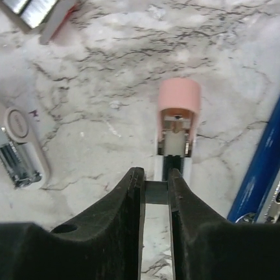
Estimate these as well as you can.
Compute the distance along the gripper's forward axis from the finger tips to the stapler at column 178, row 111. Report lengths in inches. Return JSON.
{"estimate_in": 0.6}
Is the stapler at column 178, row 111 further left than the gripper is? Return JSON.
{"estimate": false}
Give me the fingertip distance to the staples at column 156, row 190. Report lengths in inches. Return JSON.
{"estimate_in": 0.5}
